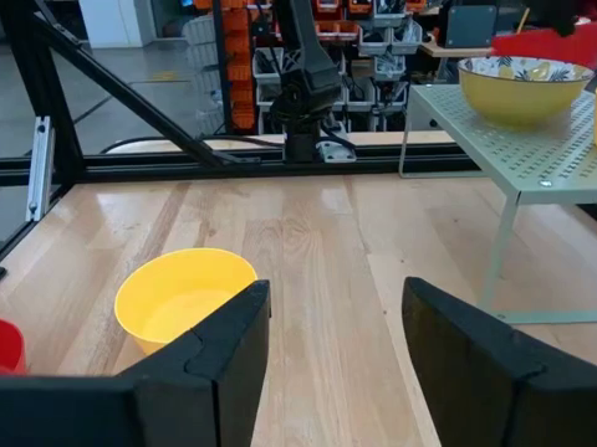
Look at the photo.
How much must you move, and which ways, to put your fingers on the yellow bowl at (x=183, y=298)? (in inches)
Left 4.7 in / down 5.9 in / forward 9.7 in.
